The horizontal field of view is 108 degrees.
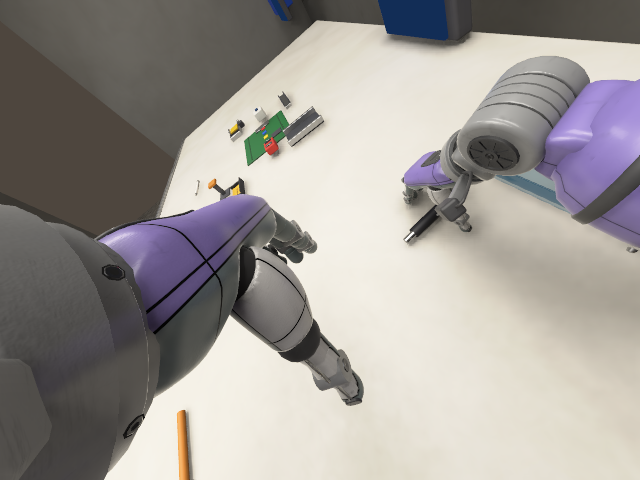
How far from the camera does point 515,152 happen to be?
18.4 centimetres

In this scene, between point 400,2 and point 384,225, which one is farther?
point 400,2

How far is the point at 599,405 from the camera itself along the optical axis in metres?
0.23

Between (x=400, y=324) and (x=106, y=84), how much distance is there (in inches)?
172.71

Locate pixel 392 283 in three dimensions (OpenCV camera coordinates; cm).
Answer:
(12.4, 7.4, 39.9)

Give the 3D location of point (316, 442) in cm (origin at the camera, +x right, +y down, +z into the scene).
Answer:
(-0.5, 29.0, 33.5)

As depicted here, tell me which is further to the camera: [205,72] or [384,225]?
[205,72]

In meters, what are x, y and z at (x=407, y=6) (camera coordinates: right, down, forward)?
(0.269, -0.717, 0.718)

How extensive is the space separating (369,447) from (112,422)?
368mm

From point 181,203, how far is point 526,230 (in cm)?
134.0

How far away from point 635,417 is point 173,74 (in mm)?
4314

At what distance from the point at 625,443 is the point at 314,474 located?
33.0cm

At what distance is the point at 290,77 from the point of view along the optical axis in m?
1.36

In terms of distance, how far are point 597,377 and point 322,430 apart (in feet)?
1.07

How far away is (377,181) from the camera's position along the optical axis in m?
0.55

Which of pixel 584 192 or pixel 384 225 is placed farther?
pixel 384 225

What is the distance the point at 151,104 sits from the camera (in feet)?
10.57

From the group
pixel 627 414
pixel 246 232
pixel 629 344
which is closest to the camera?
pixel 246 232

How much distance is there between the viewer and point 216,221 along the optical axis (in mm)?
84

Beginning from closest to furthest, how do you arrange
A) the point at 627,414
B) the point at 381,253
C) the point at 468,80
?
the point at 627,414 → the point at 381,253 → the point at 468,80

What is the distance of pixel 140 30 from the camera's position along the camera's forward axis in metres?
2.74

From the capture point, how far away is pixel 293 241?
17.9 centimetres

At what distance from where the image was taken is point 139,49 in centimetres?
284.2
